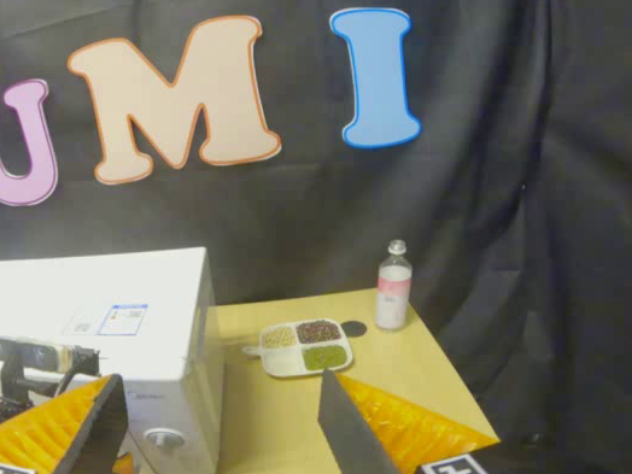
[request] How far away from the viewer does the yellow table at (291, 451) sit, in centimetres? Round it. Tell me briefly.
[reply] It's 45cm away.
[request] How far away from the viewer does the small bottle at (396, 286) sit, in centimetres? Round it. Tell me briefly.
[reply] It's 64cm away.
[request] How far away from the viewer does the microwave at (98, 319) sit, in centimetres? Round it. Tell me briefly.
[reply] It's 36cm away.
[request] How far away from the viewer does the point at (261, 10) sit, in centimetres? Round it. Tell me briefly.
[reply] It's 56cm away.
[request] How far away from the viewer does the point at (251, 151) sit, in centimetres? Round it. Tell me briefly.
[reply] It's 67cm away.
